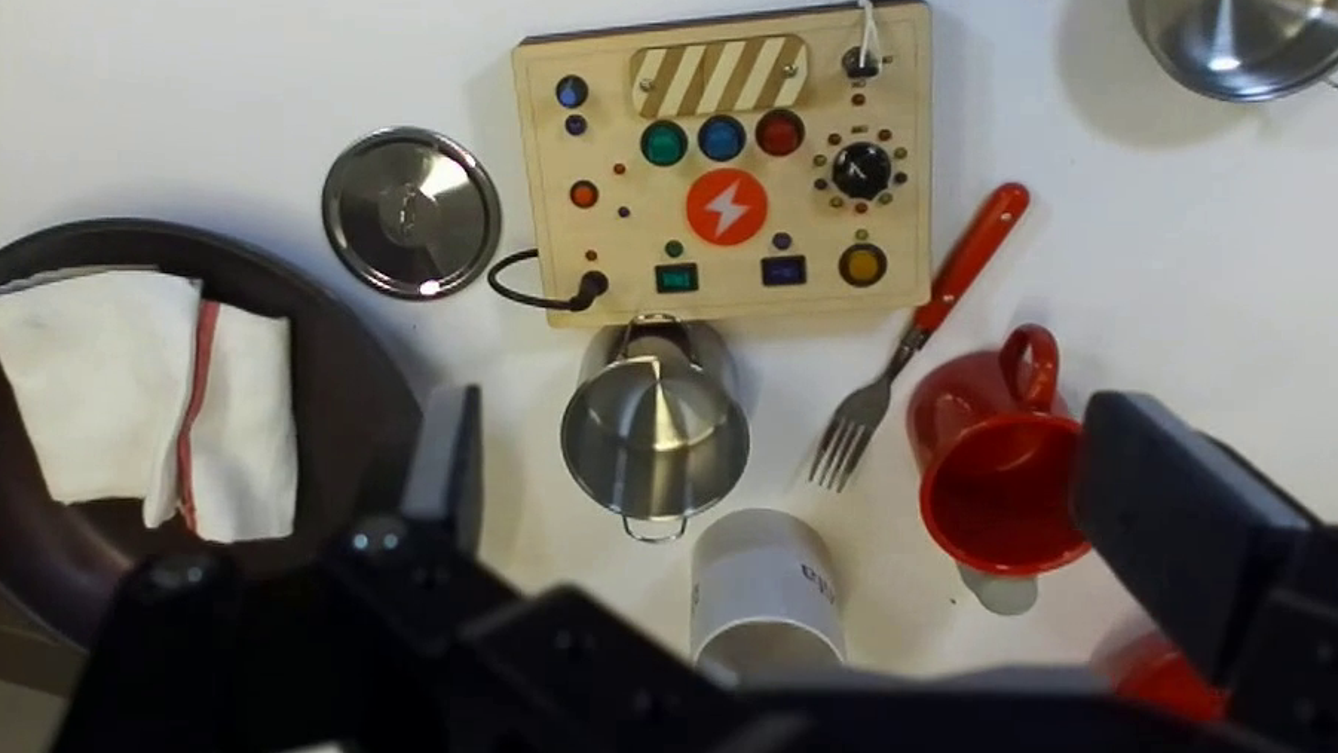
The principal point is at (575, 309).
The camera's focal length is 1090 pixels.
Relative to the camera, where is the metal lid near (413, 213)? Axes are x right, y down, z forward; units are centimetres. (-8.5, -5.1, 59.3)
